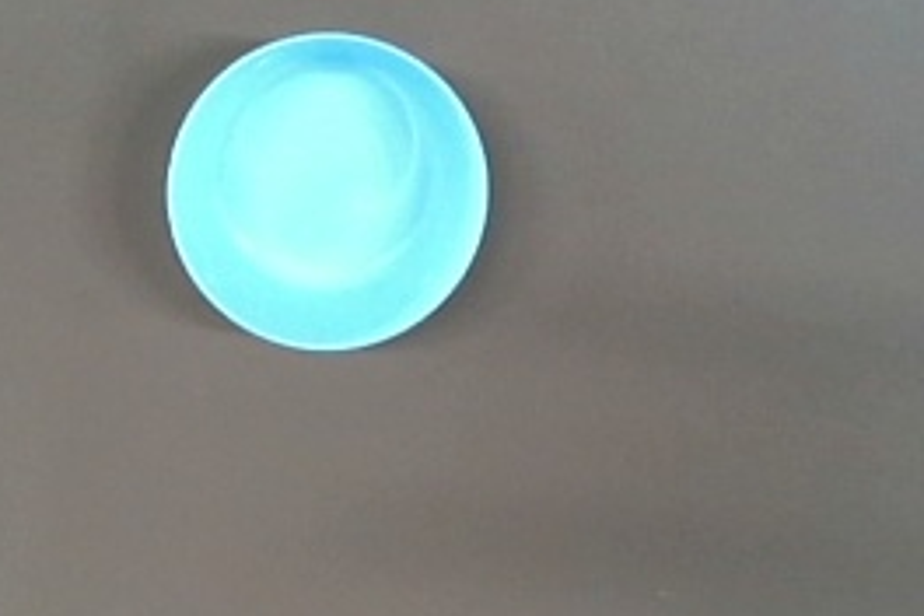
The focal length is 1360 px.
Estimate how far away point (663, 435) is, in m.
0.587
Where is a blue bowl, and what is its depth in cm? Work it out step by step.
Location: (327, 187)
Edge pixels: (166, 192), (488, 192)
Apparent size = 488 - 166 = 322 px
Physical size: about 12.2 cm
Depth = focal length * physical size / apparent size = 1360 * 12.2 / 322 = 51.5 cm
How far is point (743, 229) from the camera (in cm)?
55.9
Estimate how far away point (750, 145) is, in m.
0.547
